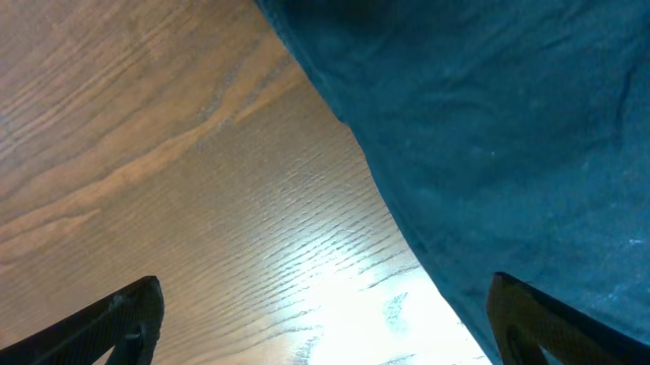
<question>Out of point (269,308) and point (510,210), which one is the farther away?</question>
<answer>point (269,308)</answer>
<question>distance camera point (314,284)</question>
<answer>10.5 inches</answer>
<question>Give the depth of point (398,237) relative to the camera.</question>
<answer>9.9 inches</answer>
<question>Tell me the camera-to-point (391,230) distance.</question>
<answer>9.9 inches</answer>
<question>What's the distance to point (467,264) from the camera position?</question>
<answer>9.7 inches</answer>
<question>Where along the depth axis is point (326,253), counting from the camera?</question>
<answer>10.2 inches</answer>
